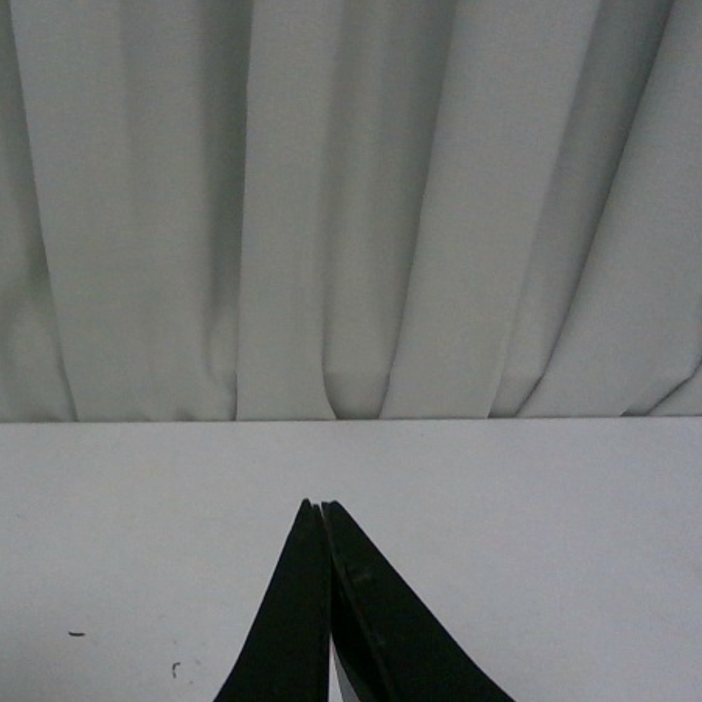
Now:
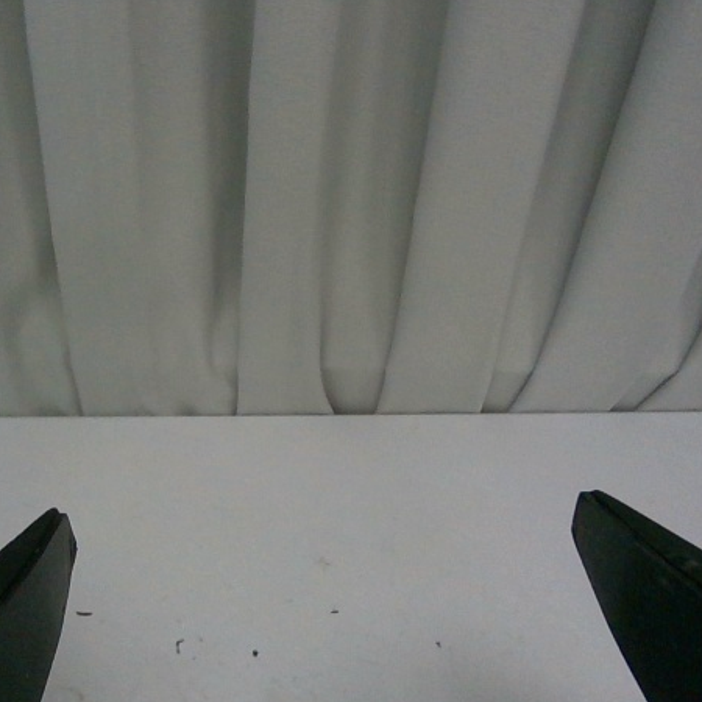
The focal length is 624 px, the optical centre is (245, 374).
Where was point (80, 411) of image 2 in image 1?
[75, 416]
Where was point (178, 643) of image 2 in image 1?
[175, 666]
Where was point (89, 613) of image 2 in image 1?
[81, 634]
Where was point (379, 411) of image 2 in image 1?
[384, 416]
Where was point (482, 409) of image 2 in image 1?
[490, 414]
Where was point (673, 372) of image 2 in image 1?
[687, 376]
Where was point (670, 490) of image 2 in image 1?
[685, 501]
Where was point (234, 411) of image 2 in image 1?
[233, 416]
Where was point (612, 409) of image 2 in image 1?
[623, 414]
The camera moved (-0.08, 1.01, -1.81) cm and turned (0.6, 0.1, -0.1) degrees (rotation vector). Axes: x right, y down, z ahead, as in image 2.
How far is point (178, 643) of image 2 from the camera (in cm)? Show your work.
Same point in image 1: (175, 666)
Lens distortion: small
Corrected for the turn = (175, 666) rotated by (-0.6, -0.1, 0.1) degrees = (173, 674)
Parallax in y = 674 − 643 = 31 px
Pixels from centre = 674 − 374 = 300 px
Depth = (focal length × move down − pixels from centre × move ahead) / parallax = (624 × 1.01 − 300 × (-1.81)) / 31 = (630.24 − (-543)) / 31 = 1173.24 / 31 = 37.8 cm
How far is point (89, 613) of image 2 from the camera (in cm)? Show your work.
Same point in image 1: (81, 634)
Lens distortion: small
Corrected for the turn = (81, 634) rotated by (-0.6, -0.1, 0.1) degrees = (79, 642)
Parallax in y = 642 − 613 = 29 px
Pixels from centre = 642 − 374 = 268 px
Depth = (focal length × move down − pixels from centre × move ahead) / parallax = (624 × 1.01 − 268 × (-1.81)) / 29 = (630.24 − (-485.08)) / 29 = 1115.32 / 29 = 38.5 cm
